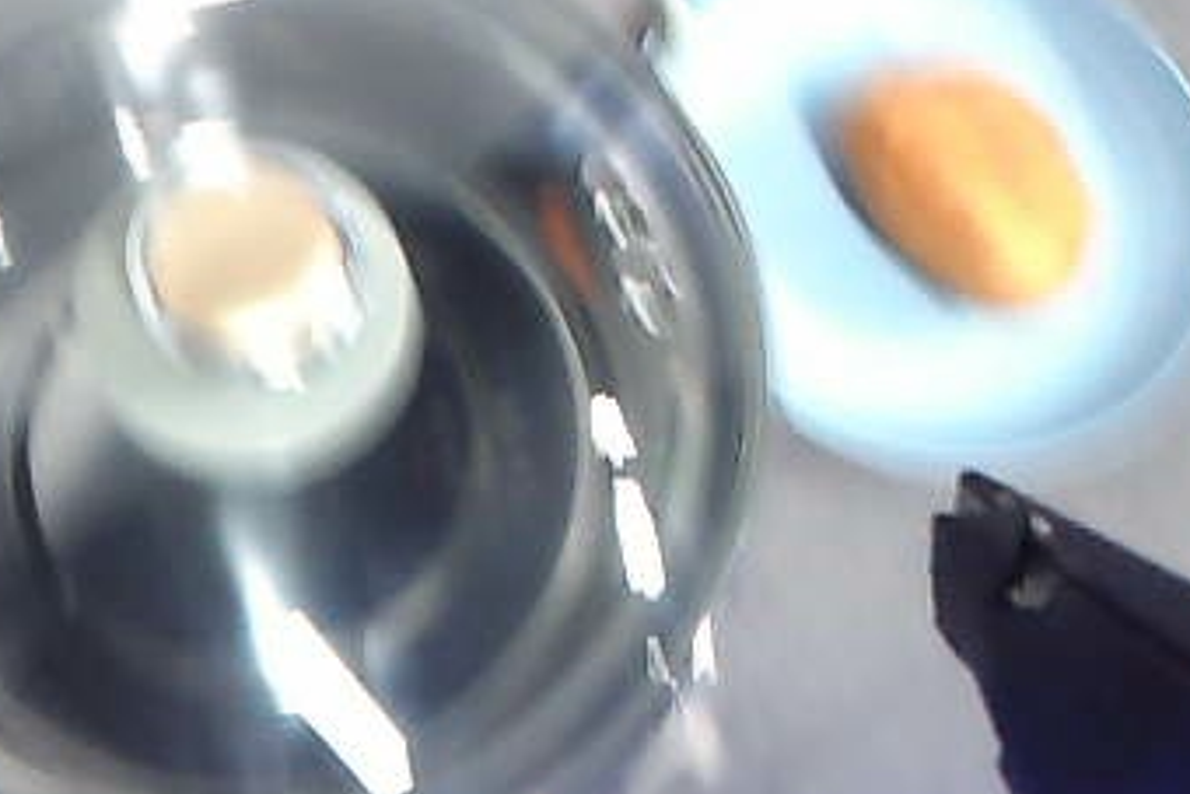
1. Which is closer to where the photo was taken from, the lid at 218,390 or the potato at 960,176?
lid
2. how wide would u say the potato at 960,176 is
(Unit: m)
0.062
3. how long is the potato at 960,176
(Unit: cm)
9.1
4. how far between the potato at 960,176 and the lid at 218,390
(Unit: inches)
11.0
